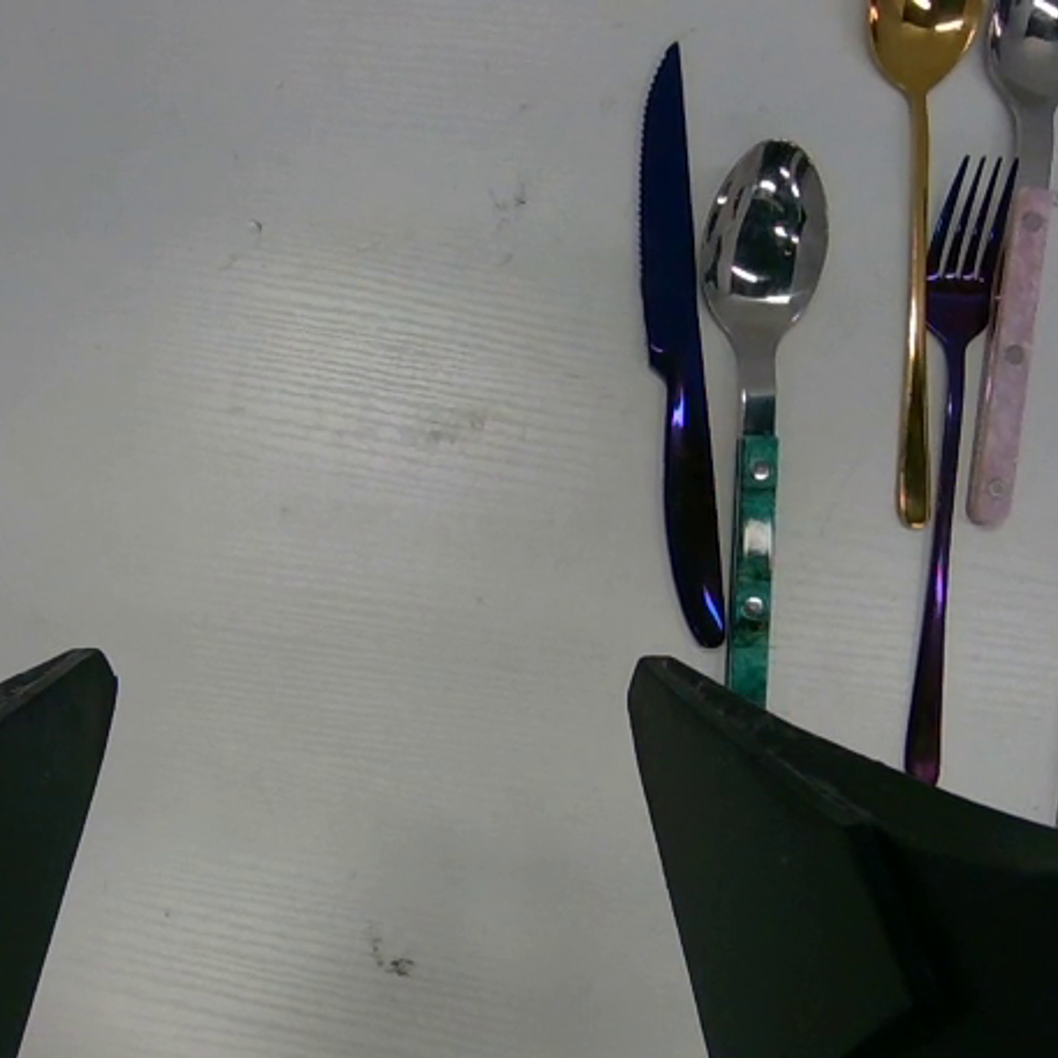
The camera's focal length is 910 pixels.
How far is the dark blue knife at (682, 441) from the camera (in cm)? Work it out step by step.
Real size ≈ 19.9 cm
Opposite edges: (654, 81), (698, 640)
Size in pixels = √((698 − 654)² + (640 − 81)²) = 561 px
Depth = focal length × real size ÷ size in pixels = 910 × 19.9 ÷ 561 = 32.3 cm
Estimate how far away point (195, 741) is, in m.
0.32
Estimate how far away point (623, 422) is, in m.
0.32
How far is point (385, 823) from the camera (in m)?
0.32
